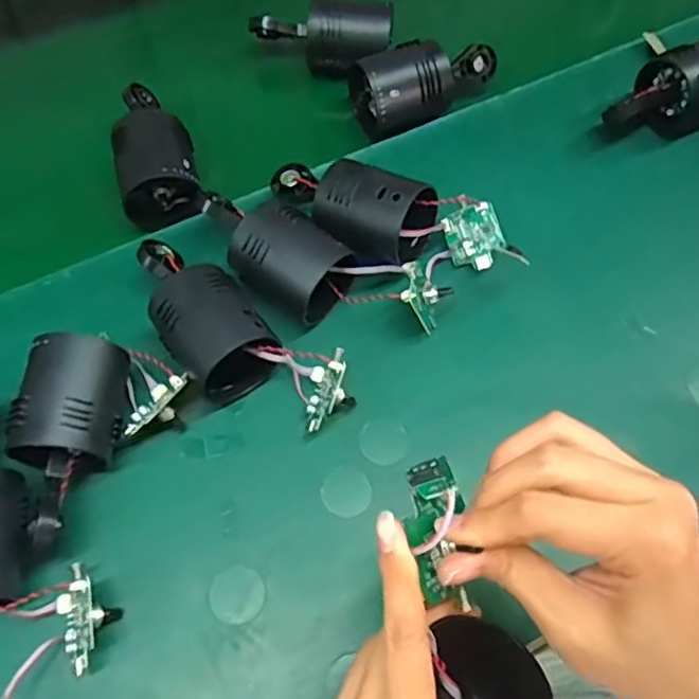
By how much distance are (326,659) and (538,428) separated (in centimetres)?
17.6

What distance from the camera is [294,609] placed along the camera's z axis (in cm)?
35.0

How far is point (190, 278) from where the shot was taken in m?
0.384

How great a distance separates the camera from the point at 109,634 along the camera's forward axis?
0.343m

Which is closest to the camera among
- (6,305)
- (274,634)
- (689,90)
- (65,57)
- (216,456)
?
(274,634)

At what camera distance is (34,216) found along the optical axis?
1.066 metres

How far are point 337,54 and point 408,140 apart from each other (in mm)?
90

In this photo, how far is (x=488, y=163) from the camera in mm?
521

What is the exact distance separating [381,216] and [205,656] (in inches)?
10.53

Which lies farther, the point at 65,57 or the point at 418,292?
the point at 65,57

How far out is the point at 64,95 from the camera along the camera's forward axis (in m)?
0.984

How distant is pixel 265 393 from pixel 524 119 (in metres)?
0.324

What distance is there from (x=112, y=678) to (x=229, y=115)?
0.861 meters

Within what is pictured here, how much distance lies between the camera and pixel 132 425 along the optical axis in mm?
375

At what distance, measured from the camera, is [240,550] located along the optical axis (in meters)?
0.366

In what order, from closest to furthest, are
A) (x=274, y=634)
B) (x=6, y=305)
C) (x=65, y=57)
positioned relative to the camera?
1. (x=274, y=634)
2. (x=6, y=305)
3. (x=65, y=57)

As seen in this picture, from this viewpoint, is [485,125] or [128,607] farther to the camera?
[485,125]

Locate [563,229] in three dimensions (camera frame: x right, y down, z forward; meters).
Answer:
(0.161, -0.090, 0.490)

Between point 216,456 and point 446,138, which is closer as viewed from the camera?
point 216,456

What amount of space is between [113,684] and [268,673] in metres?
0.079

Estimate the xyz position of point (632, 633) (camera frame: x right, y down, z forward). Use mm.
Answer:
(96, 96, 222)

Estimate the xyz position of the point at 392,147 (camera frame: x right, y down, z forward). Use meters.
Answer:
(0.034, -0.161, 0.522)

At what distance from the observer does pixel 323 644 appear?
341 mm
